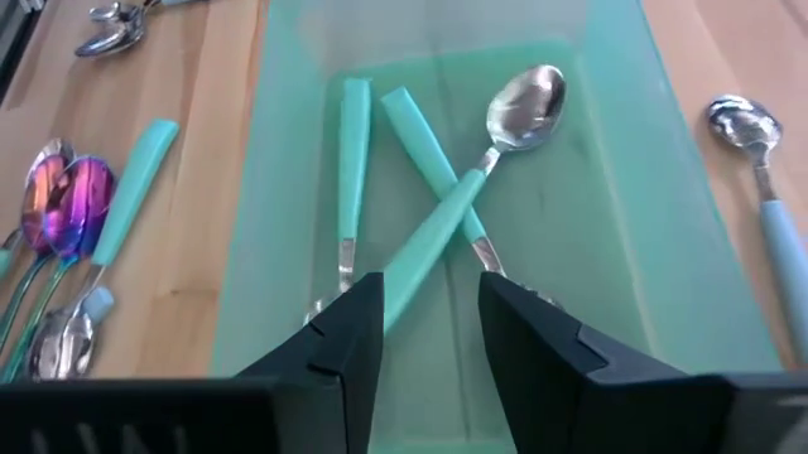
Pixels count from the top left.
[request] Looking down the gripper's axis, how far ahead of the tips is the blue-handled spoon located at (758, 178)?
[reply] 10.6 cm
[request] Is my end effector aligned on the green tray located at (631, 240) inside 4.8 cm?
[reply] no
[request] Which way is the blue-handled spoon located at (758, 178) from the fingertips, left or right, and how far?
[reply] 17.0 cm right
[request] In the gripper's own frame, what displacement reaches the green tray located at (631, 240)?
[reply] 10.5 cm right, 2.4 cm down, 9.5 cm forward
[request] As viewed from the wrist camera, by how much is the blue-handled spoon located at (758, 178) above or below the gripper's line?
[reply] 0.6 cm up
